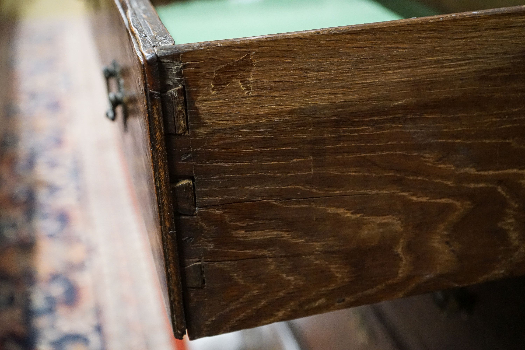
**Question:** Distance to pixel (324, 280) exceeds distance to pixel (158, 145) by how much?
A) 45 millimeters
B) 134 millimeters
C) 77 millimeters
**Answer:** C)

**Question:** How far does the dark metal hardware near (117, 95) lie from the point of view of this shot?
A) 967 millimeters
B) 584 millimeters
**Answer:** B)

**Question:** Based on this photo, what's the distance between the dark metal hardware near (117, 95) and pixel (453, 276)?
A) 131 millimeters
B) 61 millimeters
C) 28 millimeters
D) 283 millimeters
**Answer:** D)

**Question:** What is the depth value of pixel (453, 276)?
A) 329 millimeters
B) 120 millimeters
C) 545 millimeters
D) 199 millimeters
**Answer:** C)

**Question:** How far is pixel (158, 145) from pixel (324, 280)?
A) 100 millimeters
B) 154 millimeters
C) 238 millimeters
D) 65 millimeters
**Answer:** B)

